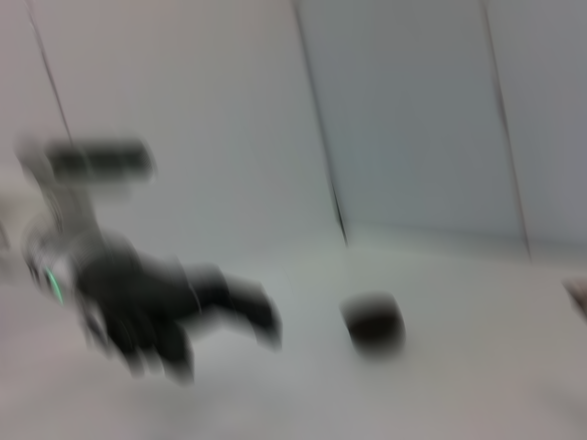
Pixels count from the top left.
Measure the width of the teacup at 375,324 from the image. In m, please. About 0.049 m.
